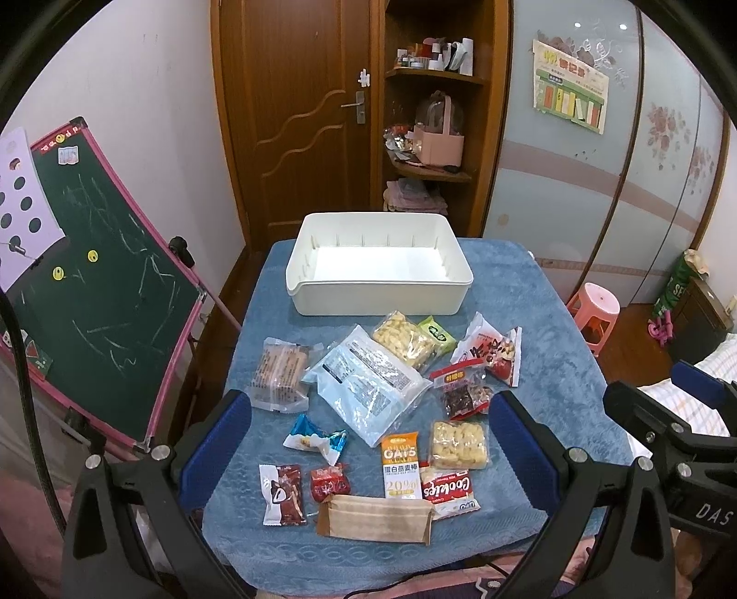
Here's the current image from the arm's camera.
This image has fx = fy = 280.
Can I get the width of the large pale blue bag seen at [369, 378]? 13.5 centimeters
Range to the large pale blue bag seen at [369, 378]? 37.7 centimeters
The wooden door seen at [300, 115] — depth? 123.5 centimeters
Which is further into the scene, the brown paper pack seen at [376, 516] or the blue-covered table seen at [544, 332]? the blue-covered table
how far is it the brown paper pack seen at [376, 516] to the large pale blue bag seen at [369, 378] 18.4 centimeters
